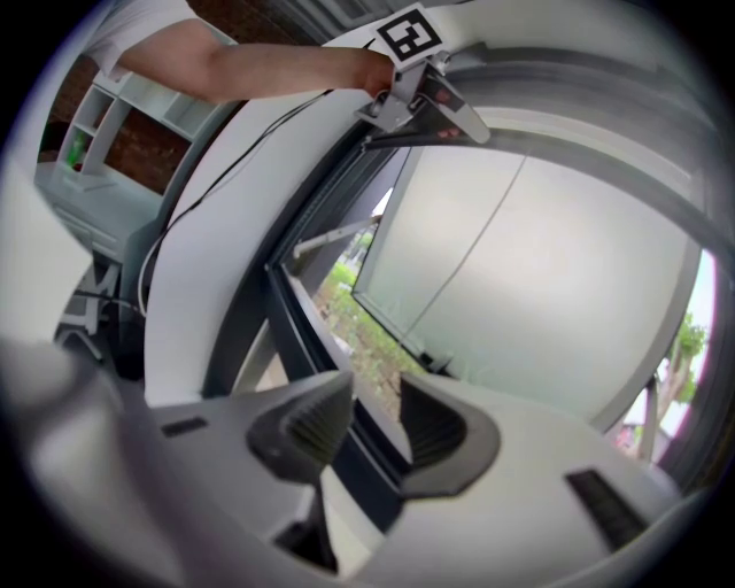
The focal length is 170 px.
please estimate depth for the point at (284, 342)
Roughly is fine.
11 inches.
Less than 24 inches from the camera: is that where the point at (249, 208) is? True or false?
True.
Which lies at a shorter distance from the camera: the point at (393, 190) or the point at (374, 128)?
The point at (374, 128).
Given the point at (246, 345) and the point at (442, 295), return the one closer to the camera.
The point at (442, 295).
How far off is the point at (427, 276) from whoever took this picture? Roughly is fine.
19 inches.
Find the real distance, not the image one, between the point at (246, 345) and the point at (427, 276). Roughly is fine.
26 inches.
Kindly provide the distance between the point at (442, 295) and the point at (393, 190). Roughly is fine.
14 inches.
